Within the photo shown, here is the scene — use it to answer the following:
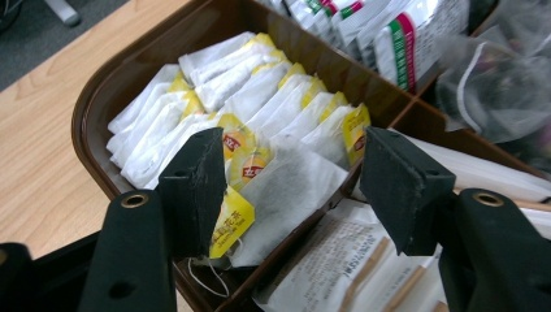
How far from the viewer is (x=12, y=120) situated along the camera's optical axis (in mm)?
216

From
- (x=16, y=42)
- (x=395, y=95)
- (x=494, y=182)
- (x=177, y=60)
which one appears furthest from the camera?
(x=16, y=42)

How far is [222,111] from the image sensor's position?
153mm

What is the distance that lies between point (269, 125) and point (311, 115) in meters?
0.024

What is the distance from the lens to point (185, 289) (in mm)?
100

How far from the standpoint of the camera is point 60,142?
0.204 meters

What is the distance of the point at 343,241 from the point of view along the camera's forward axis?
0.387ft

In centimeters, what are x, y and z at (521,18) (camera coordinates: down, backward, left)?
(-6.5, -13.3, -11.7)

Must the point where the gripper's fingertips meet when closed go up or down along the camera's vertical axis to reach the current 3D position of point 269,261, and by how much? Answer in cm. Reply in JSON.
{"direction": "down", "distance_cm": 4.6}

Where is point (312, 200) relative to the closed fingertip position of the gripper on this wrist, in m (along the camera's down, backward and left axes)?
(0.023, -0.006, -0.010)

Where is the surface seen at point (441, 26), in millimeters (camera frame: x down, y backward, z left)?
(-68, -146, -87)

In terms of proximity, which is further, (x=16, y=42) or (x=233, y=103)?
(x=16, y=42)

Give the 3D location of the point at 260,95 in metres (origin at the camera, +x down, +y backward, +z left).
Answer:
(-0.035, -0.161, 0.009)

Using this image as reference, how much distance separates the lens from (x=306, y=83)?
0.549 ft

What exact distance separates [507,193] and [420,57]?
7.8cm

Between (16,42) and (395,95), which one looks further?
(16,42)

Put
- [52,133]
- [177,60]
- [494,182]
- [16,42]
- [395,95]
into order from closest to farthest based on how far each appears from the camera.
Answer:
1. [494,182]
2. [395,95]
3. [177,60]
4. [52,133]
5. [16,42]

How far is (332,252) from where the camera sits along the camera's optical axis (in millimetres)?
116

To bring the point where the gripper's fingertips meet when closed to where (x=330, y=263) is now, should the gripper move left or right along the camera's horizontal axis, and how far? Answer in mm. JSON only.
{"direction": "right", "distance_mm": 17}

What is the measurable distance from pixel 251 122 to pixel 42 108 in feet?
0.597

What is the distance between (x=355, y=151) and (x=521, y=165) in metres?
0.070

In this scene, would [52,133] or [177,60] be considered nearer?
[177,60]

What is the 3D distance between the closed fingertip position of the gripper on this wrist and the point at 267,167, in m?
0.031

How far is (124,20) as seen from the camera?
0.253m

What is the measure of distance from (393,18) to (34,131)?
0.833 feet

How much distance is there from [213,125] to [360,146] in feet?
0.266

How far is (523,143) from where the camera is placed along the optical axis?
0.115 m
